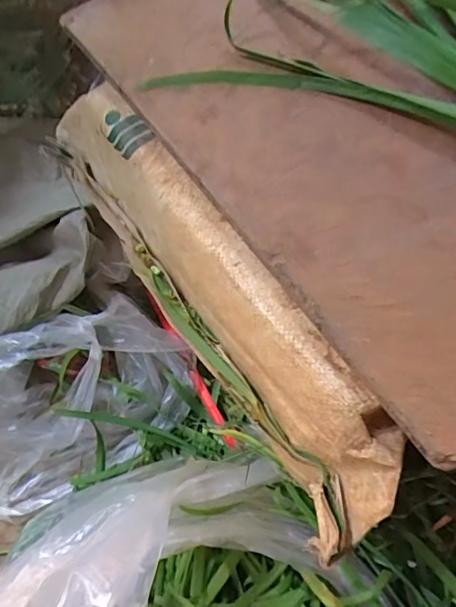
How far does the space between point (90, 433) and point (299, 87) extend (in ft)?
1.52

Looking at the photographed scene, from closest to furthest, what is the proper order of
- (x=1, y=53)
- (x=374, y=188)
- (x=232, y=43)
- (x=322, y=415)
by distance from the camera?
(x=322, y=415) → (x=374, y=188) → (x=232, y=43) → (x=1, y=53)

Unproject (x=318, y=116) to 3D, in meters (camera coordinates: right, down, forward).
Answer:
(0.066, -0.135, 0.347)

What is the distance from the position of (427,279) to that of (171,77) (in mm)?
242

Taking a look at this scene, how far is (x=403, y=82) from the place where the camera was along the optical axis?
1.144 ft

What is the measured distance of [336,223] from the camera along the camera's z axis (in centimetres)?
30.5

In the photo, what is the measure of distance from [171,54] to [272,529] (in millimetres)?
405

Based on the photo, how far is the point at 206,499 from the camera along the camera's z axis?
0.39 m

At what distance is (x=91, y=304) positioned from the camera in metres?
0.66

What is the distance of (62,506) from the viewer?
0.52 metres

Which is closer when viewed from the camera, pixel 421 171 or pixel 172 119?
pixel 421 171

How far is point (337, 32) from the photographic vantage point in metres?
0.37

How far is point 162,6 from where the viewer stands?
0.43 meters

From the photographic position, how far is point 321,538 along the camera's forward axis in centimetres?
30.9

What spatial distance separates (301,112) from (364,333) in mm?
180

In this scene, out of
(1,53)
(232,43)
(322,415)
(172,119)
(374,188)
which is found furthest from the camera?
(1,53)

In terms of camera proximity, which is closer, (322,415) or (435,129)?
(322,415)

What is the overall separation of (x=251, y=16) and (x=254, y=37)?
1.20 inches

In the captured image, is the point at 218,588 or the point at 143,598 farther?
the point at 218,588

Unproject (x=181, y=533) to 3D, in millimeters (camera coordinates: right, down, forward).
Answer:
(-36, 180, 366)

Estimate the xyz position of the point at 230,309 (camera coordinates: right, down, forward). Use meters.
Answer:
(0.002, 0.004, 0.315)

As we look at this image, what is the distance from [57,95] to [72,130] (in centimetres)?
20.3

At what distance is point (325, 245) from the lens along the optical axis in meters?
0.30
